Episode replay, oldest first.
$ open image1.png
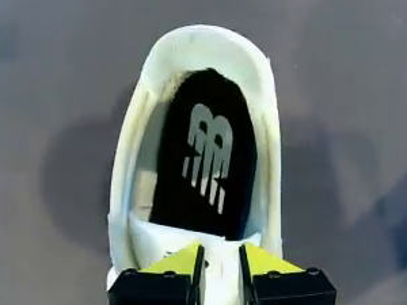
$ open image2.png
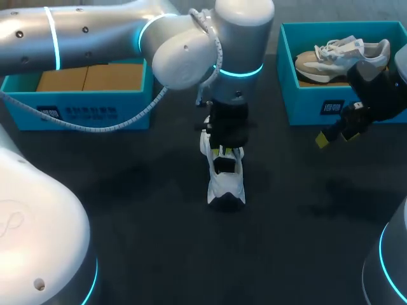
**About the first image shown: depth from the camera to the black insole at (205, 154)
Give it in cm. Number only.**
16.4

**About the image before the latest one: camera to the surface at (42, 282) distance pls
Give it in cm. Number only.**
20.9

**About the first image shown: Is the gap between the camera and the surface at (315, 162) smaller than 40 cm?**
yes

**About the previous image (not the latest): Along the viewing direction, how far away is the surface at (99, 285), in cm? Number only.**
21.0

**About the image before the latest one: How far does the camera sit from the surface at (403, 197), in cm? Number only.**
21.3

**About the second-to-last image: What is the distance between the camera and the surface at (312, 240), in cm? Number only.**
21.2

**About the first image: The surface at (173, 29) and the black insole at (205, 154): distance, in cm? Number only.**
10.3

